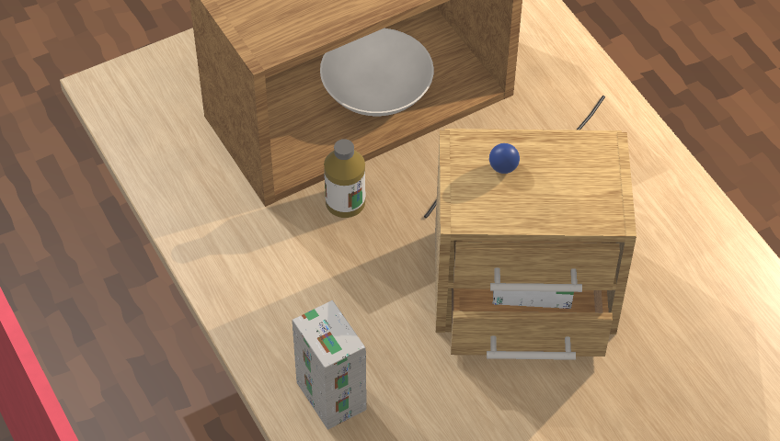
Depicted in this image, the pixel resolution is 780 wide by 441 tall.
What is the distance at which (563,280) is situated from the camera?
95.00 inches

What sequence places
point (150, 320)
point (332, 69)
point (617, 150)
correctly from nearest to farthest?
1. point (617, 150)
2. point (332, 69)
3. point (150, 320)

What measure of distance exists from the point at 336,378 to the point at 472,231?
27.4 cm

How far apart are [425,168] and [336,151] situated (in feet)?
0.683

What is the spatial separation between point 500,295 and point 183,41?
745mm

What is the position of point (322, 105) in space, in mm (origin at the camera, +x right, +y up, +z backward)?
(-110, 187, -2784)

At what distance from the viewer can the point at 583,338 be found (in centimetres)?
246.4

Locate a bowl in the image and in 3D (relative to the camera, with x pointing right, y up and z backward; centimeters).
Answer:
(378,73), at (-1.9, 24.2, -282.0)

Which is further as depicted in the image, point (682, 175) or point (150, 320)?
point (150, 320)

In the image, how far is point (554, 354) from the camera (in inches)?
96.09

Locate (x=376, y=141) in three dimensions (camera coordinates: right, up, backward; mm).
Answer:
(-21, 125, -2739)

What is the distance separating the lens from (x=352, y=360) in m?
2.338

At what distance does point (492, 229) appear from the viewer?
7.717ft

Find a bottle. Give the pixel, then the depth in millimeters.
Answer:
(344,180), 2595 millimeters

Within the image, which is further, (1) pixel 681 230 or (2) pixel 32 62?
(2) pixel 32 62

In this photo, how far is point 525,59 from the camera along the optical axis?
286.9 cm

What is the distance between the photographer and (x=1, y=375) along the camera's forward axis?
2748 mm

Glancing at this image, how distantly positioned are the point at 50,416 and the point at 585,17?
6.507 ft

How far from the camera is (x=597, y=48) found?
2.885 meters
